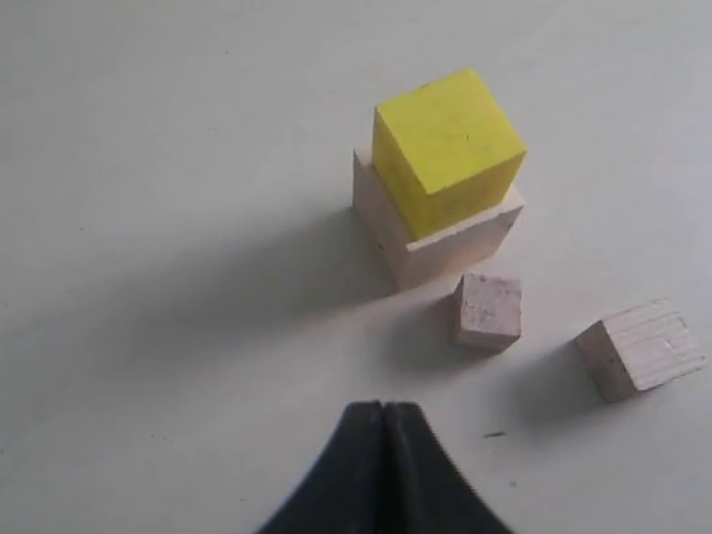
Planning a pinch grasp on the yellow cube near (x=449, y=151): how wide is it, in centimeters? Digits only.

7.8

In this picture, how far from the camera is the yellow cube near (x=449, y=151), in centimeters? Digits only.

32.7

Width of the smallest cube near (x=485, y=302) greater than 2 centimeters? Answer yes or no.

yes

